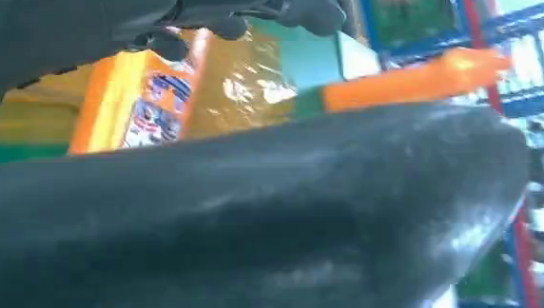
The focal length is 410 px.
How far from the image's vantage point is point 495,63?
22.14 inches

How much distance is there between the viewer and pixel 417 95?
0.582m

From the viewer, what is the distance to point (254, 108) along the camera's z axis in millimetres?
495

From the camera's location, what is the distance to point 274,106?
20.95 inches

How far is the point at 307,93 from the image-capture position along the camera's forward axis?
23.95 inches

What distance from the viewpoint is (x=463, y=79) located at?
1.825 ft

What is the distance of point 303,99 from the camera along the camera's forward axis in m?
0.598

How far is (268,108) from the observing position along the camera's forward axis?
52.1cm

